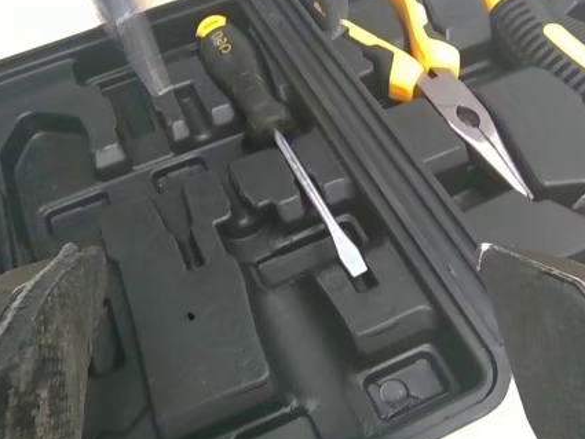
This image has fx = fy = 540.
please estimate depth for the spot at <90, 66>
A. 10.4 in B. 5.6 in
A
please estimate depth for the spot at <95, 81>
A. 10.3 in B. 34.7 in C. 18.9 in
A
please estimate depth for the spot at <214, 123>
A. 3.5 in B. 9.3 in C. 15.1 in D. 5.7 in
B
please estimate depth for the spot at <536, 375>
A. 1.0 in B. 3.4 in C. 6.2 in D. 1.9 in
B
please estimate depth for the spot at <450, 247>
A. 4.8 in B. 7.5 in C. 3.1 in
B
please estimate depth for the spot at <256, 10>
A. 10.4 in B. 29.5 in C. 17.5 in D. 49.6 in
A
